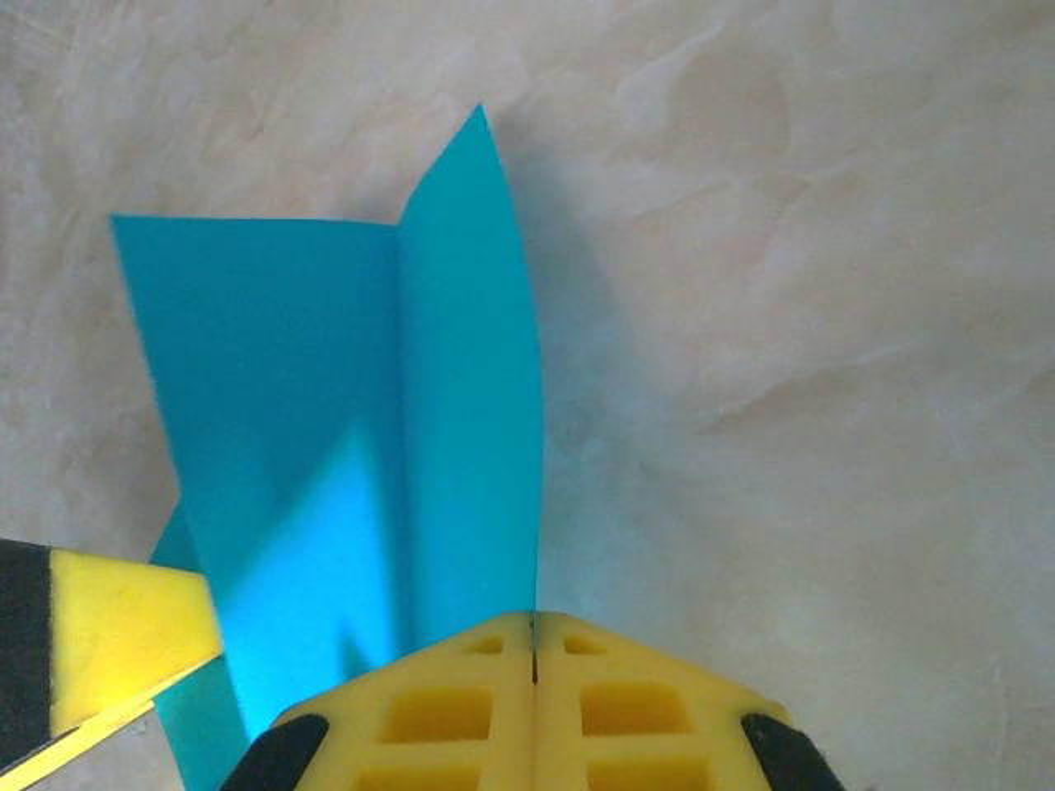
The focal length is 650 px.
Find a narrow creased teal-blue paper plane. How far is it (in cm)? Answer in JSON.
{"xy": [346, 374], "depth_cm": 13.3}
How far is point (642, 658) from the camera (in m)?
0.076
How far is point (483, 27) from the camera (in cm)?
14.4
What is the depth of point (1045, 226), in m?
0.081
